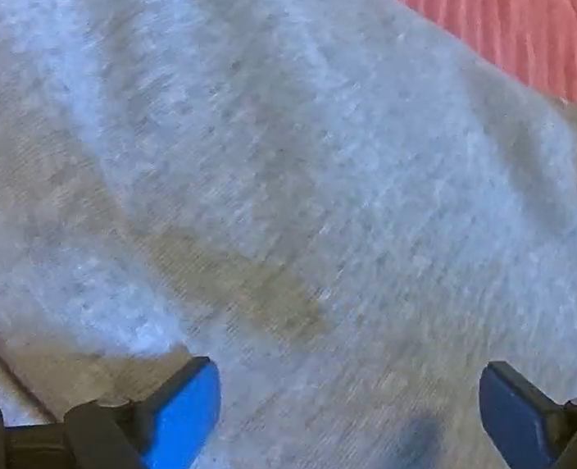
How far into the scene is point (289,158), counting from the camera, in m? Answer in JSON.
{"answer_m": 0.194}
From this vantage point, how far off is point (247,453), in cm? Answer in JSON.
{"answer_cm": 14.9}
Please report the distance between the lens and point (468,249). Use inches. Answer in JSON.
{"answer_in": 8.2}
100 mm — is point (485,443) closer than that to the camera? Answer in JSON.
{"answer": false}
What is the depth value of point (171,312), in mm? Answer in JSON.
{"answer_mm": 156}
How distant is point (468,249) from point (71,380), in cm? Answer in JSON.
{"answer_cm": 13.9}
